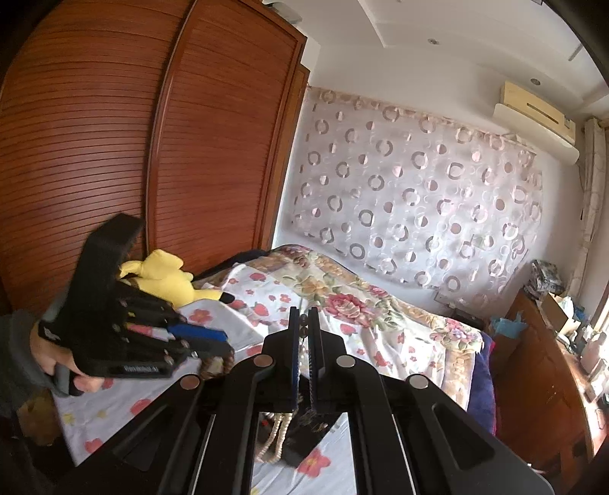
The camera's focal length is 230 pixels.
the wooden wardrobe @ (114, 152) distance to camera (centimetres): 55.9
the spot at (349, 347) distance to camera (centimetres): 88.1
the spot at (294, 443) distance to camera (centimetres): 26.2
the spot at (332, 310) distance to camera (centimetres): 109.0
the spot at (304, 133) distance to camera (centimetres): 209.3
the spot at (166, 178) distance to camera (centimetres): 76.9
